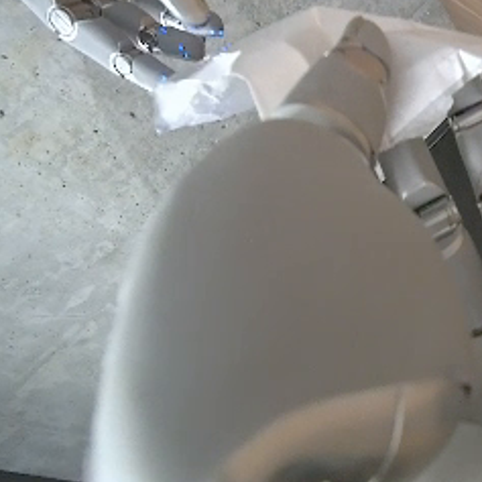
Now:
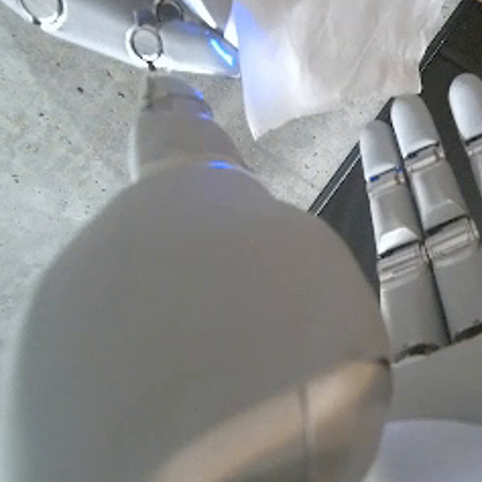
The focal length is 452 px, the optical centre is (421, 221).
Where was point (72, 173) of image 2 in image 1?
[112, 186]
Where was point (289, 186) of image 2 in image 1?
hidden
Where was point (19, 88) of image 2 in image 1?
[81, 107]
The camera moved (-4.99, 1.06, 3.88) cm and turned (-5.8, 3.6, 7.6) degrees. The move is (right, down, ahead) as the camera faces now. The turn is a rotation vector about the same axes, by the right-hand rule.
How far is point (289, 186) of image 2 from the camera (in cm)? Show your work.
Same point in image 1: hidden, so can't triangulate
Depth ≈ 104.1 cm
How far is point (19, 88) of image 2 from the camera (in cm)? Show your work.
Same point in image 1: (81, 107)
Lens distortion: small, but non-square pixels can throw off triangulation
Depth ≈ 70.9 cm
